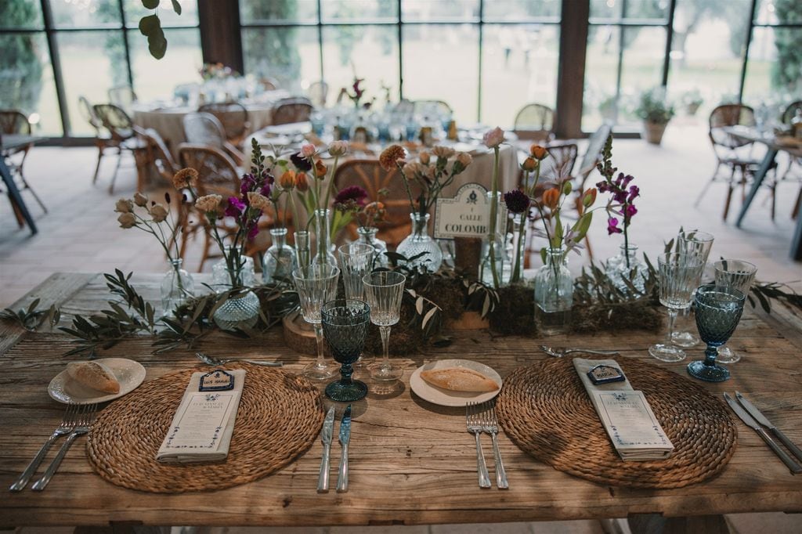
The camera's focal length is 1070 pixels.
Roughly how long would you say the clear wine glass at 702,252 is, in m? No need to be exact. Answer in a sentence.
Based on the photo, the length of the clear wine glass at 702,252 is estimated at 0.2 m.
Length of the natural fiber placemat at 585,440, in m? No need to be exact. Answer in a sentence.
The longest visible dimension of the natural fiber placemat at 585,440 is 0.4 m.
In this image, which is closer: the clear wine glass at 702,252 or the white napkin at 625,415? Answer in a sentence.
For the clear wine glass at 702,252 versus the white napkin at 625,415, closer to the camera is the white napkin.
